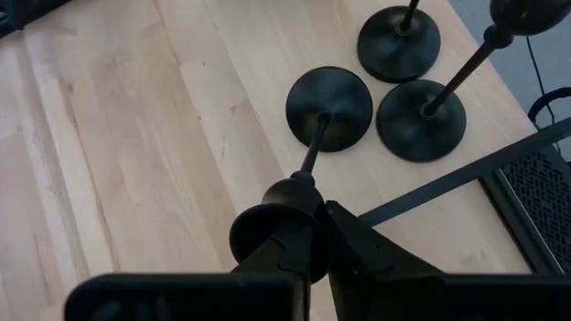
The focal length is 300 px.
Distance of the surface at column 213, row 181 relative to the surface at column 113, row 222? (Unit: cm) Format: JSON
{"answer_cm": 16.5}

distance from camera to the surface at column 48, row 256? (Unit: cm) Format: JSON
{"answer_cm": 44.2}

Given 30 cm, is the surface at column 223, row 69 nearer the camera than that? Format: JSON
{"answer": false}

